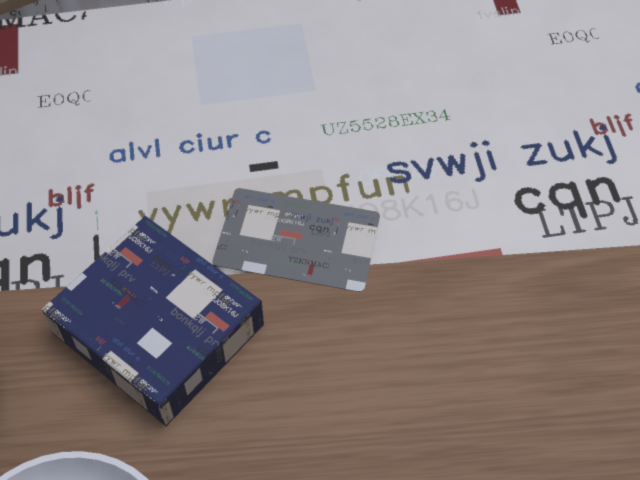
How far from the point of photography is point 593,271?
56.4 centimetres

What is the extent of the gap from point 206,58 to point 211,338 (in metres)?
0.219

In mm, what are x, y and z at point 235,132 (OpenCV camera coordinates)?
(-51, -65, 620)

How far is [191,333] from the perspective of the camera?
51.2 cm

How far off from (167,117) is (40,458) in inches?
9.38

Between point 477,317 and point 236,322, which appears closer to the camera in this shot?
point 236,322

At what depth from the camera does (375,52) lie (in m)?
0.655

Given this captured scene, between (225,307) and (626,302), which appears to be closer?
(225,307)

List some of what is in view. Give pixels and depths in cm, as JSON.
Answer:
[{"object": "card", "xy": [297, 239], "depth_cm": 57.5}]

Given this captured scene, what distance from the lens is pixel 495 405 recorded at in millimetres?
521

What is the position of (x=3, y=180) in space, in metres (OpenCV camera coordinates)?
(-0.186, -0.035, 0.600)

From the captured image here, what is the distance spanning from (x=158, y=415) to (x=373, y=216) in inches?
6.61

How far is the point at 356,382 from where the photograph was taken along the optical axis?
1.731 ft

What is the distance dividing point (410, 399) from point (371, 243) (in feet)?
0.315

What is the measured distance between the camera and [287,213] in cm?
58.4

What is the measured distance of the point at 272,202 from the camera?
588 mm

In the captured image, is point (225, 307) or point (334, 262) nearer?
point (225, 307)

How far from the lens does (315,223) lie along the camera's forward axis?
581 millimetres
